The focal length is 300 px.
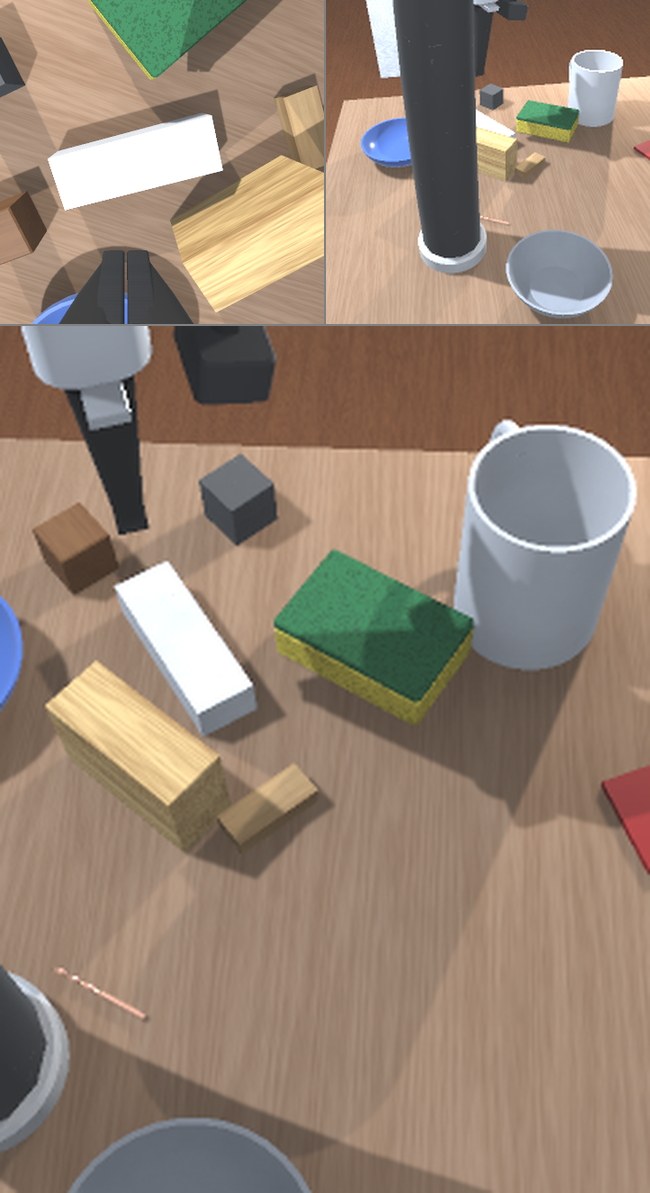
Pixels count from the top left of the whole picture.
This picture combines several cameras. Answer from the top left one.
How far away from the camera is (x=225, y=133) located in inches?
8.44

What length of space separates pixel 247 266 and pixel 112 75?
0.474 feet

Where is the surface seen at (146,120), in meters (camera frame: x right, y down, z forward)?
(-0.011, -0.029, 0.207)

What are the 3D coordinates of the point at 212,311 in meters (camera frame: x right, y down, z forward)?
(0.041, 0.121, 0.247)

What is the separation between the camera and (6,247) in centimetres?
18.2

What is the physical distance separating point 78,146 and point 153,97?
62mm

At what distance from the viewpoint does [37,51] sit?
0.190 m

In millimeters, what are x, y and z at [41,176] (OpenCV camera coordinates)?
(-88, 11, 208)

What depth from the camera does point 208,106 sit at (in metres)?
0.209

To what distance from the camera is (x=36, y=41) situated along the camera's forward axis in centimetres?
18.8

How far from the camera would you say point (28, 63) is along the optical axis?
0.625 feet

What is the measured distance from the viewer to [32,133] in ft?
0.659

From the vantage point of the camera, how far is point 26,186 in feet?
0.686

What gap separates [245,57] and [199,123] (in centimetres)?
6.0

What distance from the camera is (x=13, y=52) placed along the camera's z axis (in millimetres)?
188

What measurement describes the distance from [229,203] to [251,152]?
0.144ft
